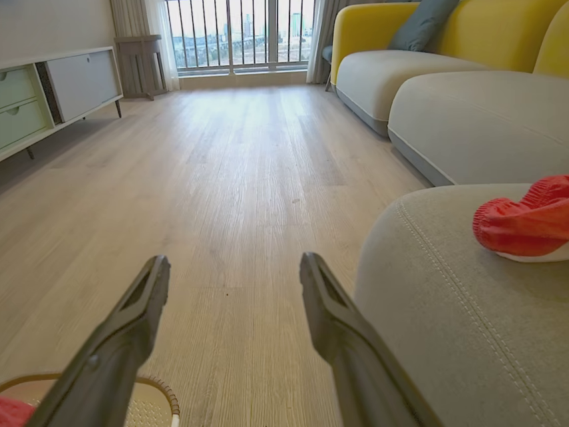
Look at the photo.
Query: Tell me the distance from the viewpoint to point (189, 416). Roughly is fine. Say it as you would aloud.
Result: five hundred forty-six millimetres
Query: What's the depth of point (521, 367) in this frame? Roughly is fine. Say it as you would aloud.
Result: two hundred sixty-seven millimetres
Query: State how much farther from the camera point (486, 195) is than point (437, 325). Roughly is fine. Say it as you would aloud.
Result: one hundred twenty-eight millimetres
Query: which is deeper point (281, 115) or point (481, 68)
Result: point (281, 115)
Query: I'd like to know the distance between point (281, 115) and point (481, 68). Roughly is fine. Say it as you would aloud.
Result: one thousand one hundred fifty-six millimetres
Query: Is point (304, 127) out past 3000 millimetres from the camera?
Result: no
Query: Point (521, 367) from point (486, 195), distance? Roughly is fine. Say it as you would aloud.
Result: two hundred sixty-three millimetres
